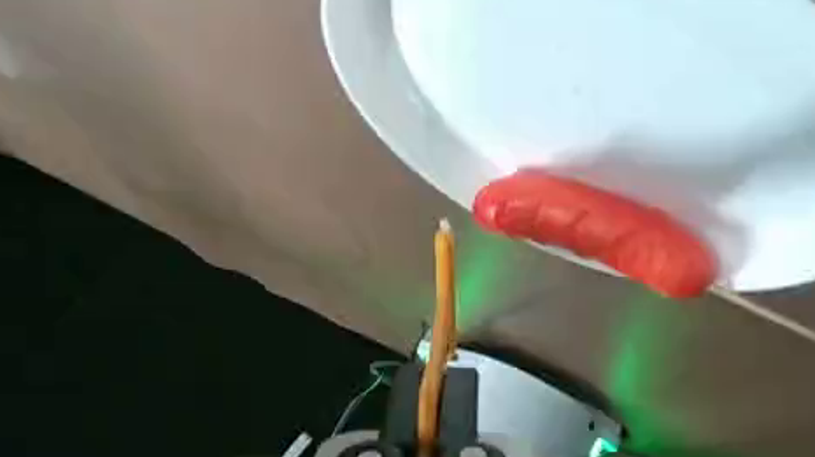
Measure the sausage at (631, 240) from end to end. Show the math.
Real span ≈ 9.5 cm
Edges: (485, 186), (715, 271)
Span in the image = √((715 - 485)² + (271 - 186)²) = 245 px
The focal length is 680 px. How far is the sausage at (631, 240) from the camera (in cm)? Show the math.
Distance from the camera = focal length · real span / span in the image = 680 · 9.5 / 245 = 26.4 cm
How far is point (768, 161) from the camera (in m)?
0.207
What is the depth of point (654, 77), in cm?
20.2
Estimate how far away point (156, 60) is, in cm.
36.9
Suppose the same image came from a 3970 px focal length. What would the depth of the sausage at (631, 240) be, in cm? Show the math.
Distance from the camera = focal length · real span / span in the image = 3970 · 9.5 / 245 = 153.9 cm
